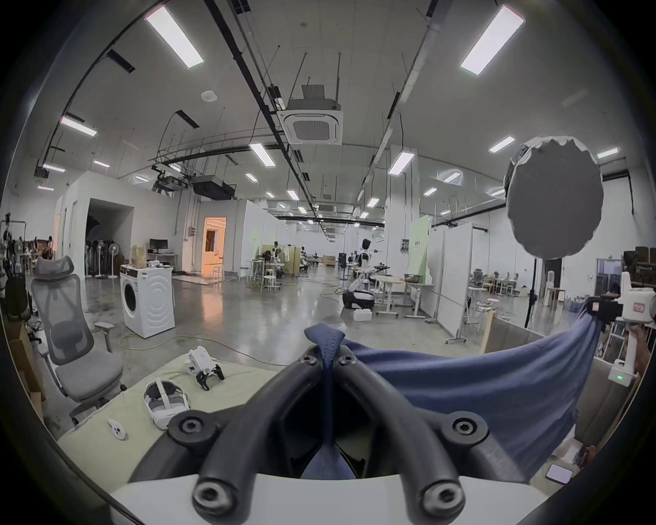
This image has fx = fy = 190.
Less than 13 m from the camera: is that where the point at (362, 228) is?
yep
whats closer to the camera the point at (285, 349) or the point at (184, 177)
the point at (285, 349)
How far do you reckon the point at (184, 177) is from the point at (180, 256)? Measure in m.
approximately 2.89 m
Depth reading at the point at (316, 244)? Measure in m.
approximately 7.59 m
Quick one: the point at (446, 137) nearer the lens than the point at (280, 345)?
nope
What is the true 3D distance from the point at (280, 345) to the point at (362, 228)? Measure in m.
approximately 6.20 m
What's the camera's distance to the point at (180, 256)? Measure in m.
approximately 5.80 m
